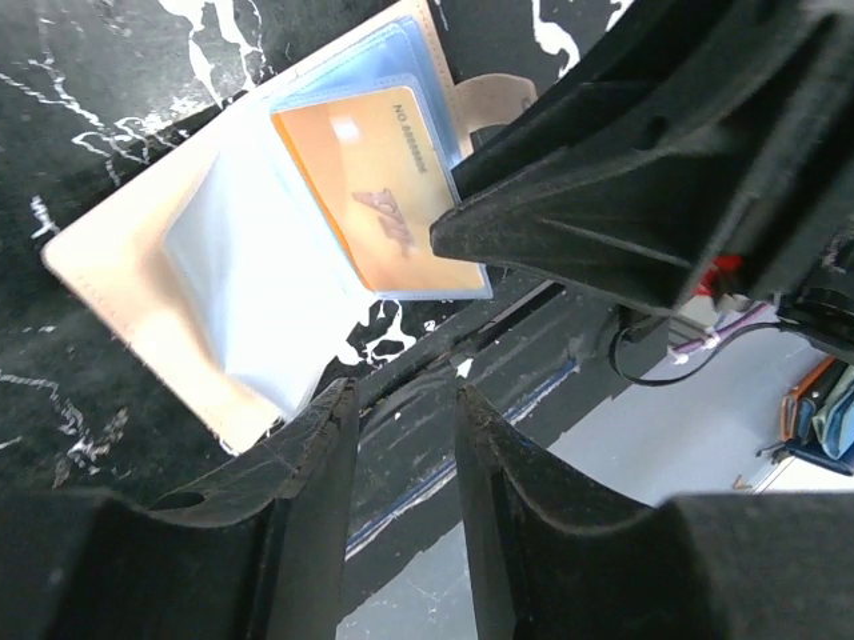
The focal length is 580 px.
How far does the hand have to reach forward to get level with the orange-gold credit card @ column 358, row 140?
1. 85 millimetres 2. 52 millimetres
1
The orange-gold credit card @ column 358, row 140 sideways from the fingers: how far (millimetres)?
15 millimetres to the left
